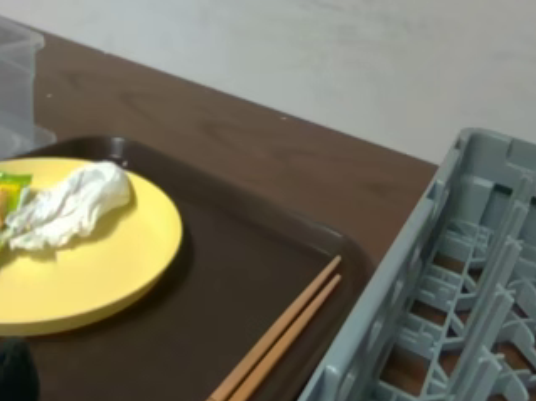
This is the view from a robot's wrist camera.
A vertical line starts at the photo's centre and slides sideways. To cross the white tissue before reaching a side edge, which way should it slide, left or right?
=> Left.
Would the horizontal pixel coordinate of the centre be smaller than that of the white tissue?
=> No.
